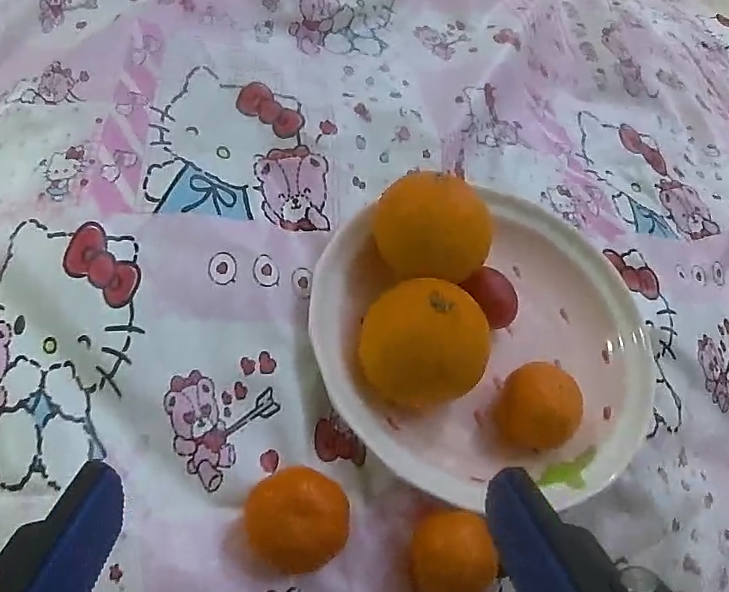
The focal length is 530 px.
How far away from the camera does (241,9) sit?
1.184ft

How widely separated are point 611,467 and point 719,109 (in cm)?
53.7

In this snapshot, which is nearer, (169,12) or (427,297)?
(427,297)

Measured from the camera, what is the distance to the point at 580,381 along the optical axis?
0.288 metres

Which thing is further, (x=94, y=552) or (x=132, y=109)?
(x=132, y=109)

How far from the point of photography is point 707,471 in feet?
0.900

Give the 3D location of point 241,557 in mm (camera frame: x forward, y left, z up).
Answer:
(195, 48, -107)

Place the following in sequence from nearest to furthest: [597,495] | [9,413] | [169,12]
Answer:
[9,413] < [597,495] < [169,12]

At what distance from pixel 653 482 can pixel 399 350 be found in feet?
0.560

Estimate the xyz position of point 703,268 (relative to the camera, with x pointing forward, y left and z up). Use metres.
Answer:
(0.354, -0.267, 0.026)

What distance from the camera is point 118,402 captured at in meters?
0.210

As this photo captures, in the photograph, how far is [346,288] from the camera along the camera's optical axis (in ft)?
0.893

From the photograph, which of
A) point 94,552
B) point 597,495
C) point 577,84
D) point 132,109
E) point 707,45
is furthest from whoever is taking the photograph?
point 707,45

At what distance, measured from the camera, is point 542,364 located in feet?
0.844

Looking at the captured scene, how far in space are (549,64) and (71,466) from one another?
0.496 m

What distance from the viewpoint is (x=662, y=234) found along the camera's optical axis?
1.191 feet

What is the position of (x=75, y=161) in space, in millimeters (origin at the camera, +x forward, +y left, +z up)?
(256, 158, 77)

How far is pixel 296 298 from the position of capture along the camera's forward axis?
264mm

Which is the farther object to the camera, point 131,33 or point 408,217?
point 131,33

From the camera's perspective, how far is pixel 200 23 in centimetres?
34.2

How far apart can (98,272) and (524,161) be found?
29.7cm

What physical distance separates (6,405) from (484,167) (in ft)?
1.057

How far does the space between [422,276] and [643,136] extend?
1.026ft
